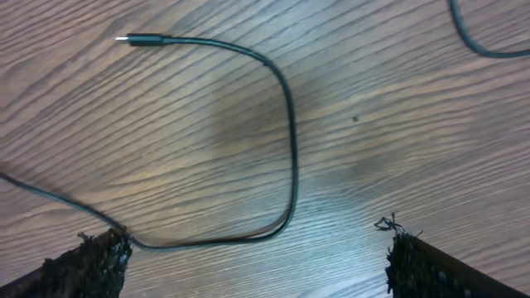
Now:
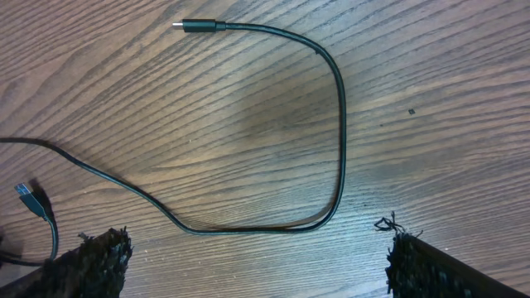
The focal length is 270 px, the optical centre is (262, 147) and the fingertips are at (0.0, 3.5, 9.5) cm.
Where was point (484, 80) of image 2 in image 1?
[416, 88]
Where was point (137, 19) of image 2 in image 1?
[81, 32]
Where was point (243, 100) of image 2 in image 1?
[196, 112]
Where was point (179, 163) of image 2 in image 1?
[132, 179]
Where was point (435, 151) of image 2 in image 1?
[379, 155]
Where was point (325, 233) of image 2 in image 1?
[283, 241]
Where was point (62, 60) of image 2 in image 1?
out of view
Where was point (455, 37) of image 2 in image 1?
[387, 50]
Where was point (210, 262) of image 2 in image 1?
[170, 279]
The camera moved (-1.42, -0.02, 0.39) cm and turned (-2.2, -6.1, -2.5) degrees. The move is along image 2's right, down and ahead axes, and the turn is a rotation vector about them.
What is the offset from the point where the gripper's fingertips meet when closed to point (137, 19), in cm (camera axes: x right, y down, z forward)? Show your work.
Match in image 1: (81, 32)
Lens distortion: small
Without the rotation = (81, 32) rotated by (2.2, 6.1, 2.5) degrees = (122, 20)
Parallax in x = 122 - 137 = -15 px
Pixels from centre = 122 - 262 = -140 px
Depth = (focal length × move right - pixels from centre × move ahead) / parallax = (270 × (-1.42) - (-140) × 0.39) / (-15) = (-383.4 - (-54.6)) / (-15) = -328.8 / (-15) = 21.9 cm
Right of the camera ≈ -10.3 cm
Down from the camera ≈ -10.6 cm
Offset = (right, down, depth) - fingertips = (-10.3, -10.6, 21.9) - (0.0, 3.5, 9.5) = (-10.3, -14.1, 12.4) cm
Between the fingers? no
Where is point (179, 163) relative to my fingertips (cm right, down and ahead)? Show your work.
Match in image 1: (132, 179)
Lens distortion: small
Without the rotation = (132, 179) rotated by (2.2, 6.1, 2.5) degrees = (165, 163)
Parallax in x = 165 - 179 = -14 px
Pixels from centre = 165 - 262 = -97 px
Depth = (focal length × move right - pixels from centre × move ahead) / parallax = (270 × (-1.42) - (-97) × 0.39) / (-14) = (-383.4 - (-37.83)) / (-14) = -345.57 / (-14) = 24.7 cm
Right of the camera = (x - centre x) × depth / focal length = (179 - 262) × 24.7 / 270 = -7.6 cm
Down from the camera = (y - centre y) × depth / focal length = (163 - 147) × 24.7 / 270 = 1.5 cm
Offset = (right, down, depth) - fingertips = (-7.6, 1.5, 24.7) - (0.0, 3.5, 9.5) = (-7.6, -2.0, 15.2) cm
Between the fingers? no
